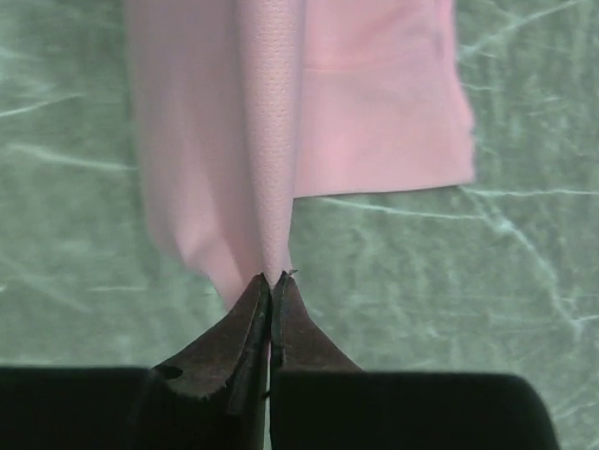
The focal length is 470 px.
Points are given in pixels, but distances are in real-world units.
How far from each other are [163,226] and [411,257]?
0.18m

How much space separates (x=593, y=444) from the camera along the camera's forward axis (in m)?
0.47

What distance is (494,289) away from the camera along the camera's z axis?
38.9 cm

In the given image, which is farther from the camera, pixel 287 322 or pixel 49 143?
pixel 49 143

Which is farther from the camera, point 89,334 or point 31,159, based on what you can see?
point 89,334

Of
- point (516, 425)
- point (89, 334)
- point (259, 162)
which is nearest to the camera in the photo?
point (516, 425)

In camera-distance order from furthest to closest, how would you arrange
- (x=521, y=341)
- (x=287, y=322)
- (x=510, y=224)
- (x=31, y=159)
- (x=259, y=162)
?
(x=521, y=341) → (x=510, y=224) → (x=31, y=159) → (x=259, y=162) → (x=287, y=322)

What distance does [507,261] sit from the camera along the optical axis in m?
0.39

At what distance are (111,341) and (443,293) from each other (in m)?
0.25

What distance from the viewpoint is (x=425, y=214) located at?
0.35 meters

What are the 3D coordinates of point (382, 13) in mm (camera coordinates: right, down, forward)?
(55, -140, 311)

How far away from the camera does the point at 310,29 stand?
0.30 metres

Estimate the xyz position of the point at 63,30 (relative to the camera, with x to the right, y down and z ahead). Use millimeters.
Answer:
(-130, -107, 253)

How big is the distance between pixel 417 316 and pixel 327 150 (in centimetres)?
15.2

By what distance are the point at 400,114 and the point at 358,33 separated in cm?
6.2

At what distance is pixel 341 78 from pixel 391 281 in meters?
0.15

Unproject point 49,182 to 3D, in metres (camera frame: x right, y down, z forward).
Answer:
(-0.145, -0.024, 0.265)

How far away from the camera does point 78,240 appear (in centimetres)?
27.6

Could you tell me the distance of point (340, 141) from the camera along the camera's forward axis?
31.8 cm

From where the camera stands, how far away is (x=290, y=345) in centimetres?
8.9

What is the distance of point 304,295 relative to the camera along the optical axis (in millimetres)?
332

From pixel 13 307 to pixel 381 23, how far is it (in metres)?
0.29

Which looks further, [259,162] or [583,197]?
[583,197]
